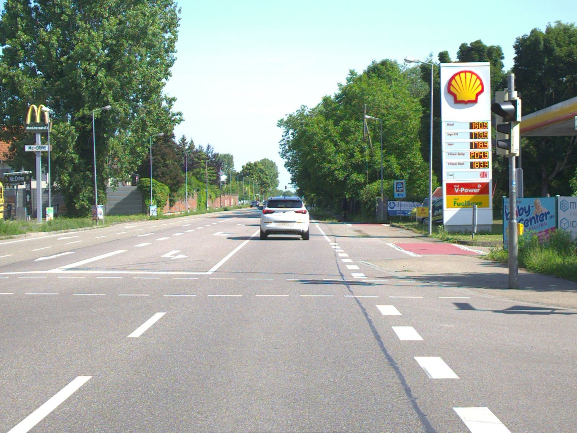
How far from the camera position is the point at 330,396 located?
9.44 metres

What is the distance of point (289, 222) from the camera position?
4477 centimetres

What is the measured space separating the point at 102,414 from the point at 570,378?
4098 millimetres

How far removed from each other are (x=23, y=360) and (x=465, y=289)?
11.0m

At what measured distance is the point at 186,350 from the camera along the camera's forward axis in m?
12.4

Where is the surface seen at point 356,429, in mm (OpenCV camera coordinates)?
(451, 1399, 8185)

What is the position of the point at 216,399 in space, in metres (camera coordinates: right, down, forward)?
(-0.55, 1.38, 9.36)

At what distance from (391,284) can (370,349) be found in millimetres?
9369

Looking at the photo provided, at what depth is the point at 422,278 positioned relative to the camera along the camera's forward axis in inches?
958

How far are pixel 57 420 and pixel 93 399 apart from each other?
0.88 m

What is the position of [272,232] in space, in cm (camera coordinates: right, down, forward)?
(-60, 58, 4519)

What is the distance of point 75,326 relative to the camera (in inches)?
579

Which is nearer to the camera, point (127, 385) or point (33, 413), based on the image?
point (33, 413)

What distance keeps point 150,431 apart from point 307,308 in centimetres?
909

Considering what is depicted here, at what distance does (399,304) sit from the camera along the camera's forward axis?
18.0 metres

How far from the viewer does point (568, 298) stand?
19.2m

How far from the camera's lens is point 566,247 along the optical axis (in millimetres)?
27313

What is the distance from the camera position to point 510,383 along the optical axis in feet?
33.7

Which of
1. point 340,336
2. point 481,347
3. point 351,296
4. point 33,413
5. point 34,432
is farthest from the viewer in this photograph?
point 351,296

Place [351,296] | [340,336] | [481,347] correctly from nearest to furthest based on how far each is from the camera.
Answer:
[481,347]
[340,336]
[351,296]

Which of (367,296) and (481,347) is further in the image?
(367,296)

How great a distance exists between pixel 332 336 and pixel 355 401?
15.0 ft

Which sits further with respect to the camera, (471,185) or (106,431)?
(471,185)
